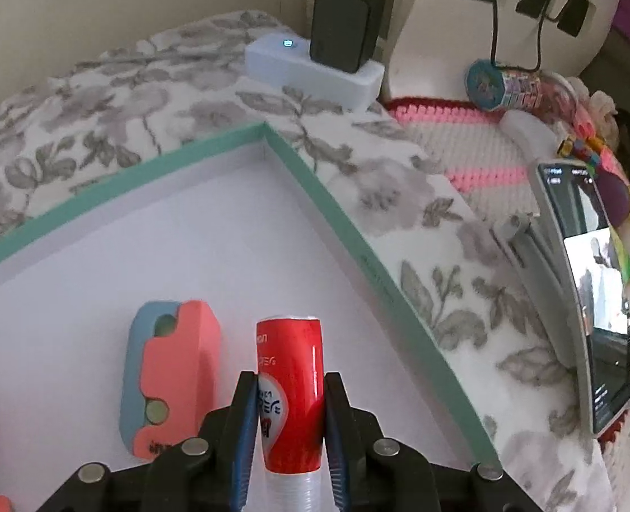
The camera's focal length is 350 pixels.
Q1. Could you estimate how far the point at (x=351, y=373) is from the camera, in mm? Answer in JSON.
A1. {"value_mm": 156}

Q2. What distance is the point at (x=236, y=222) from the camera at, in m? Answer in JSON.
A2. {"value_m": 0.19}

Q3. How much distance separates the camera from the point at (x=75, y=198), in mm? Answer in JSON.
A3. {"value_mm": 158}

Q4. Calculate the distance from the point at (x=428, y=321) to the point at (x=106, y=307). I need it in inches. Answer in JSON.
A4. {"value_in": 7}

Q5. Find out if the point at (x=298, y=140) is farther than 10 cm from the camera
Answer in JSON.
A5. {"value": true}

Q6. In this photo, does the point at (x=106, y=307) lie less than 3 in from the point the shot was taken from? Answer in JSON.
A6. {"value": false}

